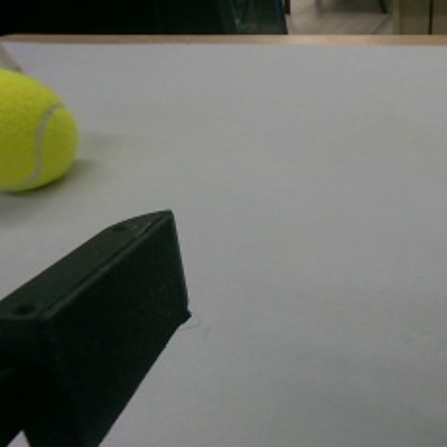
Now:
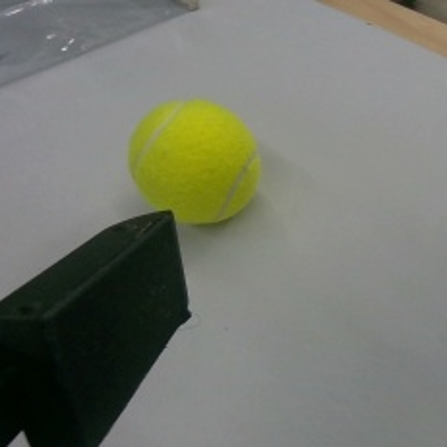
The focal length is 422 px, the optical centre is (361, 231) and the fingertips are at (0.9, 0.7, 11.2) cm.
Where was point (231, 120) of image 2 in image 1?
[26, 80]
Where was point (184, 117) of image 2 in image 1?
out of view
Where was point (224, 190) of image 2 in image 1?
[33, 149]
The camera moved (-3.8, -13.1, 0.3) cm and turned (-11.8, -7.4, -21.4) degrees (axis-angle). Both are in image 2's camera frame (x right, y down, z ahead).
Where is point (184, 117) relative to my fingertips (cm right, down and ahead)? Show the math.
Same point in image 1: out of view, so can't triangulate
Depth by eye: about 20.5 cm
Right of the camera = (x - centre x) * depth / focal length = (184 - 361) * 20.5 / 422 = -8.6 cm
Down from the camera = (y - centre y) * depth / focal length = (117 - 231) * 20.5 / 422 = -5.5 cm
From the fingertips = (right, down, depth) - fingertips = (-8.6, -5.5, 20.5) - (0.9, 0.7, 11.2) = (-9.5, -6.2, 9.3) cm
Would the fingertips close on that exact spot? no
